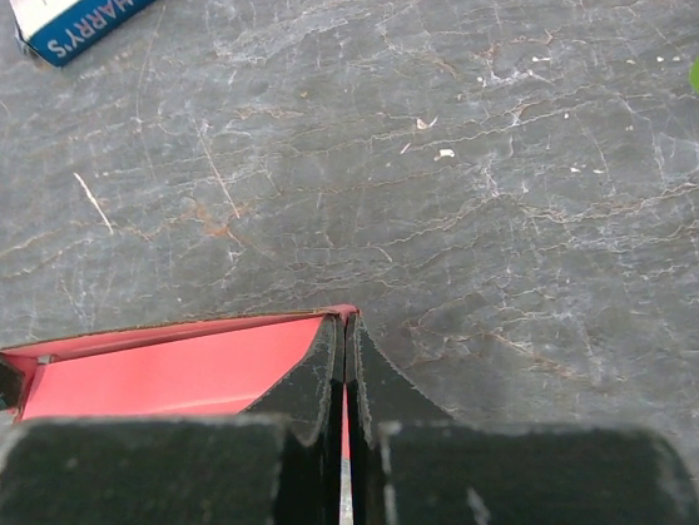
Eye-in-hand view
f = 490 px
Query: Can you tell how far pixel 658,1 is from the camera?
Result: It's roughly 0.264 m from the lens.
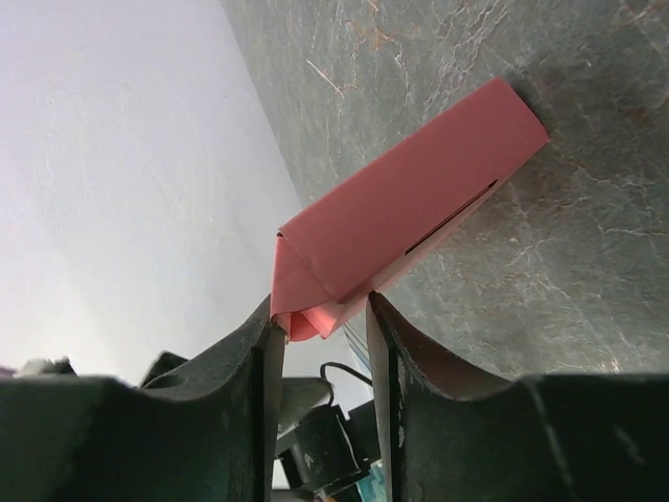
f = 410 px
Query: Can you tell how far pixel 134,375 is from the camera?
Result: It's roughly 0.708 m from the lens.
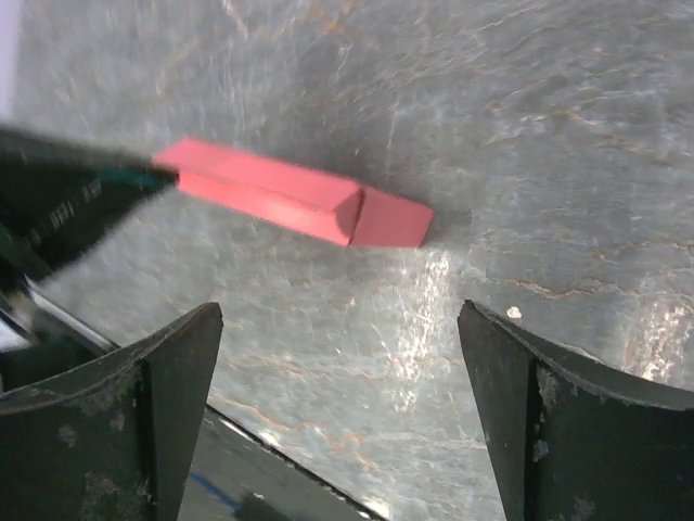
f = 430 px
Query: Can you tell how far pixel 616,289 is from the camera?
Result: It's roughly 0.200 m from the lens.
